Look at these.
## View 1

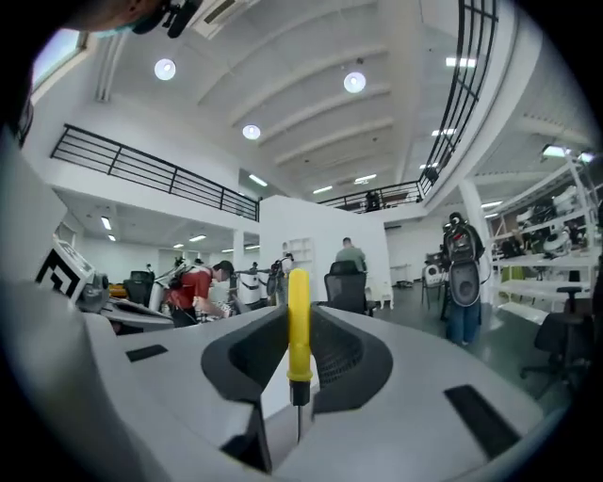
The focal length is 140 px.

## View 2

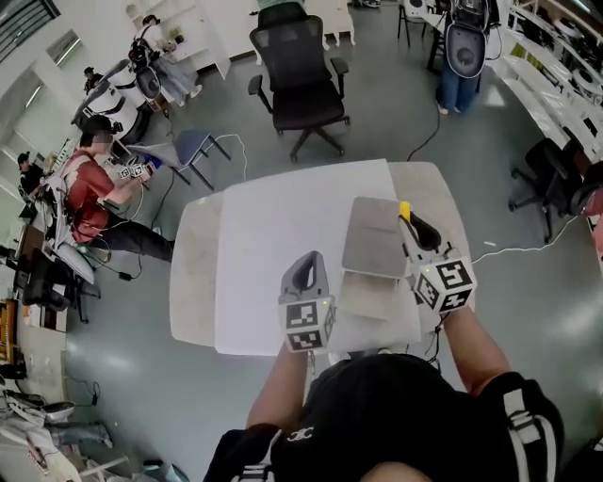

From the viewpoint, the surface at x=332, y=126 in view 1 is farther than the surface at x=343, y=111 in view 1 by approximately 0.63 m.
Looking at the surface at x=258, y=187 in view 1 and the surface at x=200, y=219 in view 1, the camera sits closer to the surface at x=200, y=219 in view 1.
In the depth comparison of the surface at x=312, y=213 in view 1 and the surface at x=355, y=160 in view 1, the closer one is the surface at x=312, y=213 in view 1.
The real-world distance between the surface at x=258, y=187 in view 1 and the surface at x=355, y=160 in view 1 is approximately 5.15 m.
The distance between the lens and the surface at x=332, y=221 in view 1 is 3.75 m.
